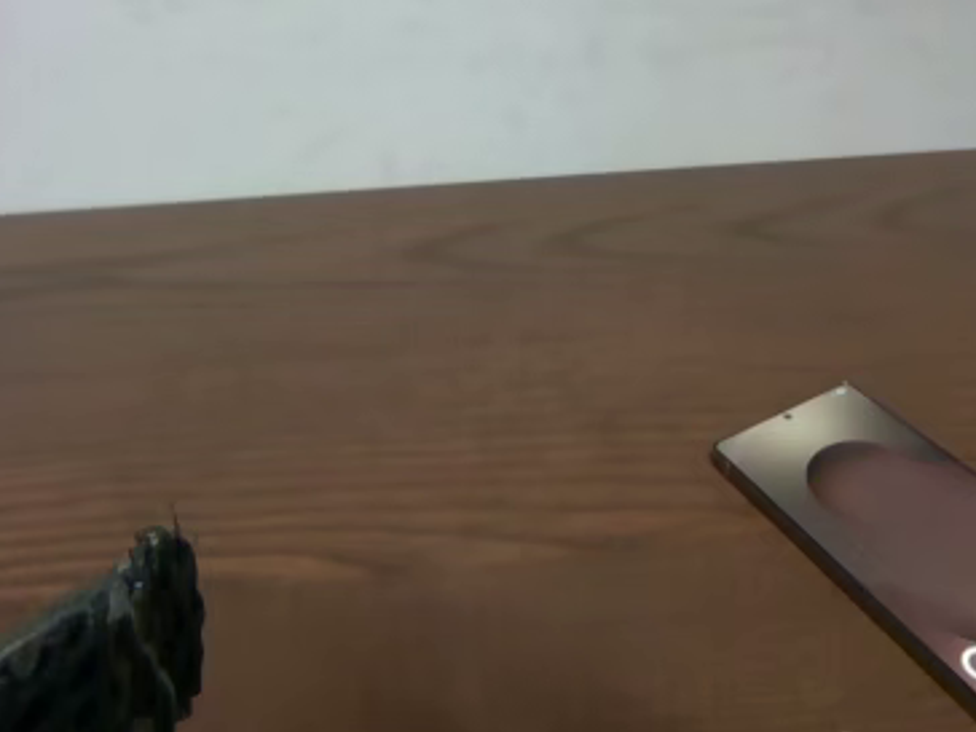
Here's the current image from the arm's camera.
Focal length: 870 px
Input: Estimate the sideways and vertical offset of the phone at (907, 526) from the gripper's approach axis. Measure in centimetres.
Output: Right by 10.7 centimetres, then down by 14.1 centimetres.
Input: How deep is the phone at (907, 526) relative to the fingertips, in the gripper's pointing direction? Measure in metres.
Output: 0.178 metres.
